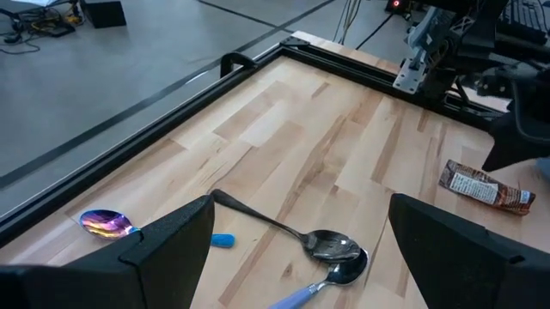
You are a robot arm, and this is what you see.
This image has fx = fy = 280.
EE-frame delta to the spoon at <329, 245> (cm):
right: 5.0, down: 15.4 and forward: 17.5
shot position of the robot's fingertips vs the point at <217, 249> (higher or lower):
higher
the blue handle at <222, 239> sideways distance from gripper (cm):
left: 7.7
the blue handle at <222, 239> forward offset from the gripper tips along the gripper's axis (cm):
18.1
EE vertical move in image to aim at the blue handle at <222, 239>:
down
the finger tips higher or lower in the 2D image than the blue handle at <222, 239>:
higher
